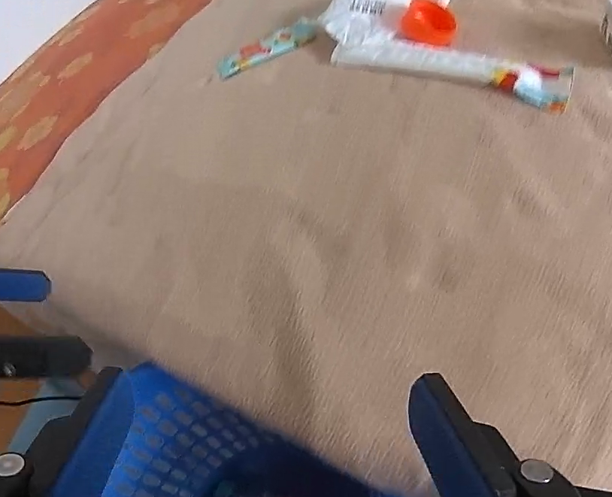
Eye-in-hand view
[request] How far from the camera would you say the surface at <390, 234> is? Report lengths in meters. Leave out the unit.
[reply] 0.269
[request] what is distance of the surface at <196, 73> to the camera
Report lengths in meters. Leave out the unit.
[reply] 0.444
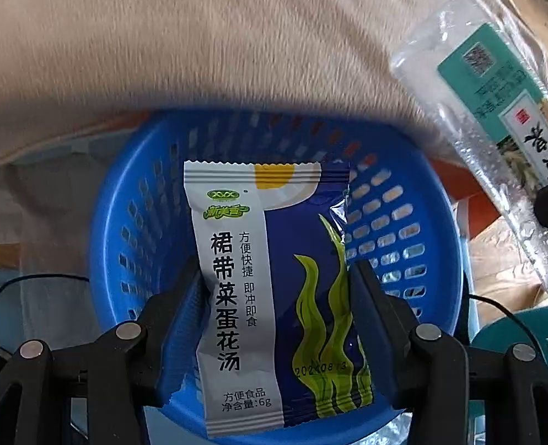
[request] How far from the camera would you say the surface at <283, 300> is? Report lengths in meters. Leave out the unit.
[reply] 0.113
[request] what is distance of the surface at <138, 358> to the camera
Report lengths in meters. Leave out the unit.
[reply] 0.074
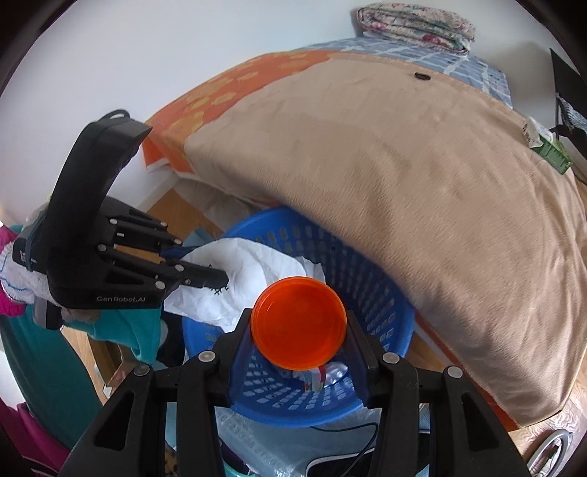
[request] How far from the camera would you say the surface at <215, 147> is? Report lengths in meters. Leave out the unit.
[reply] 0.292
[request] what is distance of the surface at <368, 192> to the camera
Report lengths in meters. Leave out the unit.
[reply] 0.197
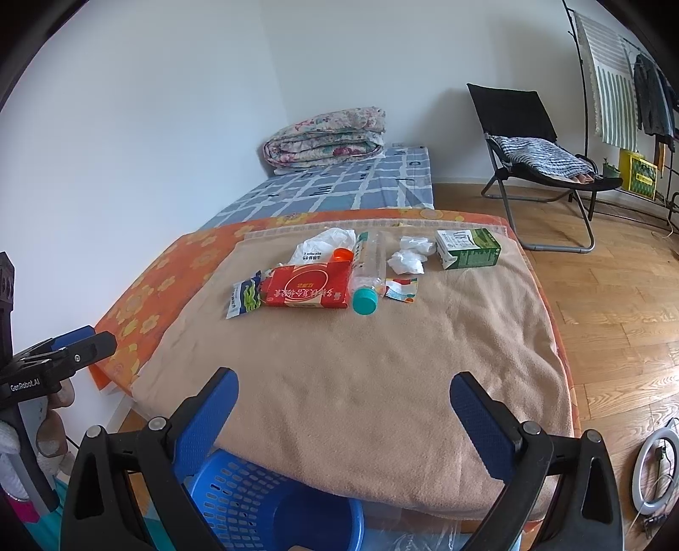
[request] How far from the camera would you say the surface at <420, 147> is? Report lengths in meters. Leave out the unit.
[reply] 1.524
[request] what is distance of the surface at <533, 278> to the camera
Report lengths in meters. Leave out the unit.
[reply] 0.371
